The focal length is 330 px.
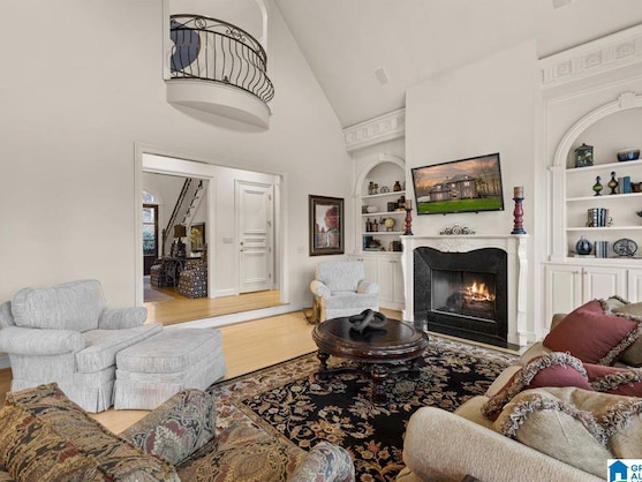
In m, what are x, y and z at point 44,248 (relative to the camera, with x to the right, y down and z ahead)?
(-3.01, 0.08, 3.52)

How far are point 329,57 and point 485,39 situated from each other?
2527 mm

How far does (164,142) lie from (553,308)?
5.45 metres

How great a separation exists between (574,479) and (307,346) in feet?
10.8

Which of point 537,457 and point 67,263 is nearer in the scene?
point 537,457

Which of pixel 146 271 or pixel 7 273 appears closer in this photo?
pixel 7 273

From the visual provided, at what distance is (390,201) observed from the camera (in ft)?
21.8

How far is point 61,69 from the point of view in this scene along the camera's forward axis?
11.8ft

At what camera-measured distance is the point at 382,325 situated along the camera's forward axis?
3.05 metres

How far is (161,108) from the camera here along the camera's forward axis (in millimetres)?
4334

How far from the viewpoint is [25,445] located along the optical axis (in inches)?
29.0

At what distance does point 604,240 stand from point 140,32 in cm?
634

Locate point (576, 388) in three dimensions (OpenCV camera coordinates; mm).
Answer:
(907, 523, 1199)

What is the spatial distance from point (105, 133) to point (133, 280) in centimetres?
181

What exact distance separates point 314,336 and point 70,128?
355cm

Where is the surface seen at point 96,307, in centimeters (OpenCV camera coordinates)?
(-212, 62, 305)

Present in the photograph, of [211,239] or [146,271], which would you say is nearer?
[211,239]

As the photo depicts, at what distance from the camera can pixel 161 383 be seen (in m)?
2.43

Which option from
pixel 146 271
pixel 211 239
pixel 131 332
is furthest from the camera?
pixel 146 271

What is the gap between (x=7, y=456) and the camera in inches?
29.3

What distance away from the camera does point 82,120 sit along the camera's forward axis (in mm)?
3724

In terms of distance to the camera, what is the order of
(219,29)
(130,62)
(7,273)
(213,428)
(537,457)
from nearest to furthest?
(537,457) < (213,428) < (7,273) < (130,62) < (219,29)

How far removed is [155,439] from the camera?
1.14m
